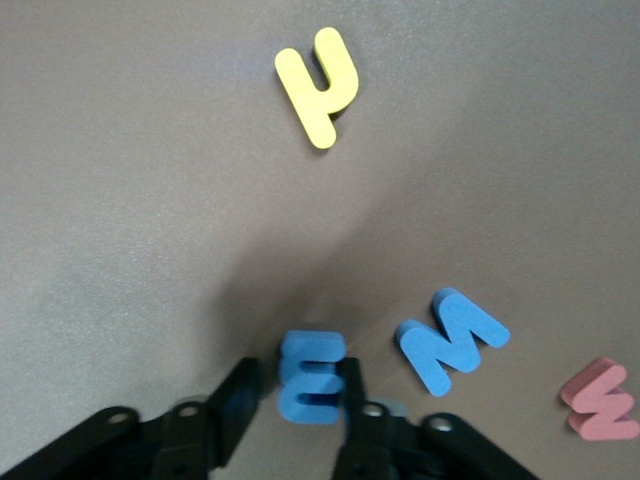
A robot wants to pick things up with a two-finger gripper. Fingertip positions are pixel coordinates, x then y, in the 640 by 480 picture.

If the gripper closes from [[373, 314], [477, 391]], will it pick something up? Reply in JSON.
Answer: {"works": true}

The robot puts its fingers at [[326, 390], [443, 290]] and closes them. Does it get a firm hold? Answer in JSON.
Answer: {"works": false, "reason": "finger_hits_object"}

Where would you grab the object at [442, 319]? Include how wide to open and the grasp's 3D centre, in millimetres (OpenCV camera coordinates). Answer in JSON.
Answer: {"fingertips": [[388, 387], [503, 285]], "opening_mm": 60, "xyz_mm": [47, 36, 151]}

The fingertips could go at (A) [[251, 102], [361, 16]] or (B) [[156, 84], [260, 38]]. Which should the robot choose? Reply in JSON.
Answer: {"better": "A", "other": "misses"}

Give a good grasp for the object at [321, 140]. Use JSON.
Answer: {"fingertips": [[264, 123], [385, 60]]}

